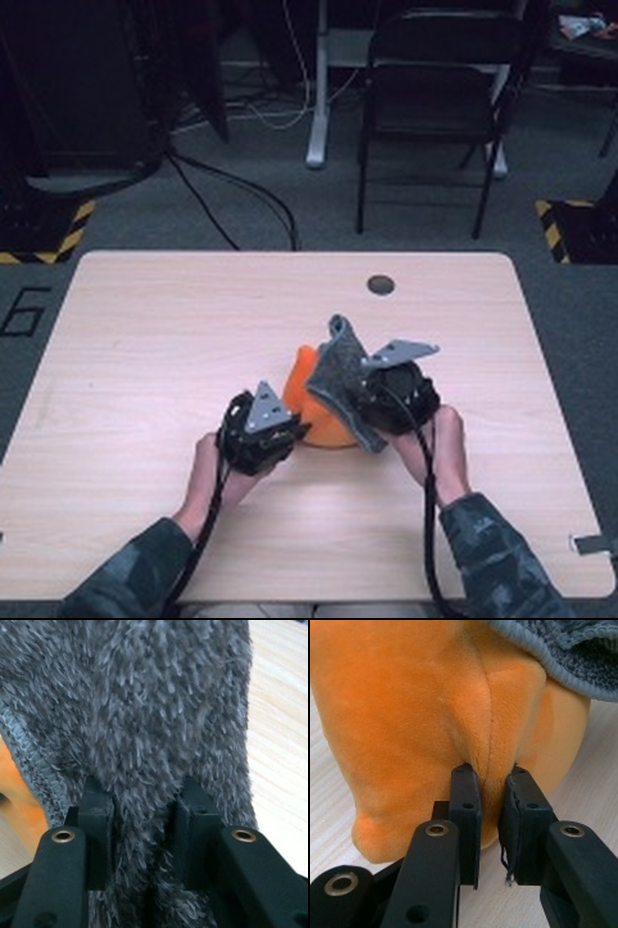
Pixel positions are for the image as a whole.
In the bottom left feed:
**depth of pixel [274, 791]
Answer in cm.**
Around 24.8 centimetres.

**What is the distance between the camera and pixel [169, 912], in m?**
Pixel [169, 912] sits about 0.088 metres away.

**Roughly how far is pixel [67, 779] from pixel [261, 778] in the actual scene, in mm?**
It's about 200 millimetres.

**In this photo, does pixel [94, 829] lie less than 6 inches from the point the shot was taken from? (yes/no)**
Yes

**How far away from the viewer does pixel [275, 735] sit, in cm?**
Approximately 28.1 centimetres.

